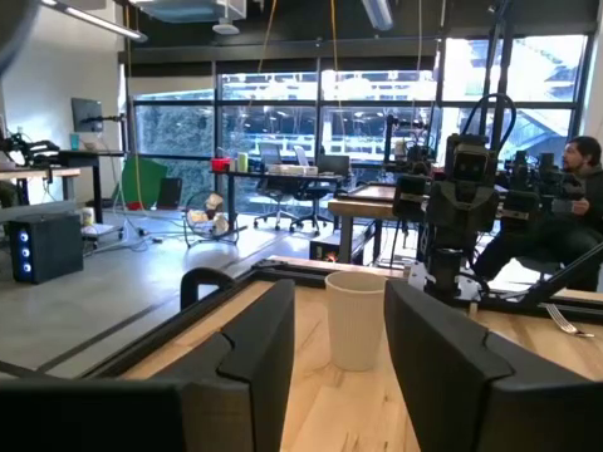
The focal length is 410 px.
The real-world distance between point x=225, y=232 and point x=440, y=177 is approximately 4.38 m.
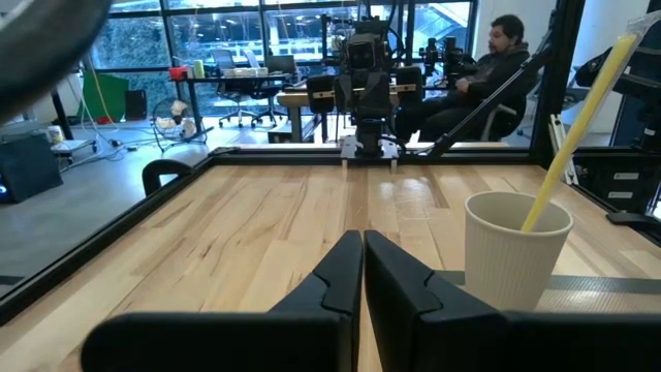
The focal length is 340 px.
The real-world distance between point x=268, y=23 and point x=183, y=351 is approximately 4.37 m.
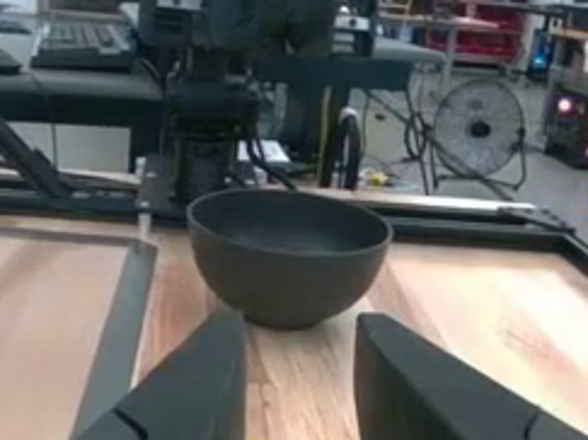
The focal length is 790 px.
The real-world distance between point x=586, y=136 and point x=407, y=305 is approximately 4.29 m.
